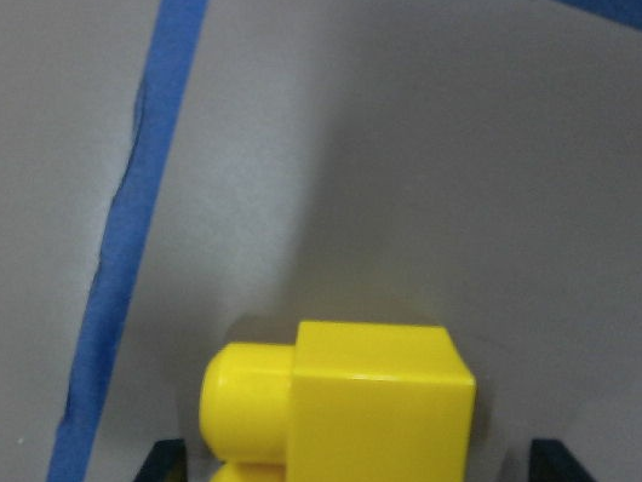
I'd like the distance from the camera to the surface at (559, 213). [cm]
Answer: It's about 14.1 cm away.
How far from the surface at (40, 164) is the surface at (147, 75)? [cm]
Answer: Straight line: 3.5 cm.
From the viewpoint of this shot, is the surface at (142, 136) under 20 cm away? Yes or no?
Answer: yes
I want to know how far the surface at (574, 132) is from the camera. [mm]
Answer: I'd say 137 mm.
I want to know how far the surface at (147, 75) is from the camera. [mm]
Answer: 135 mm or so.
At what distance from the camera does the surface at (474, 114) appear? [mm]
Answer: It's about 136 mm away.
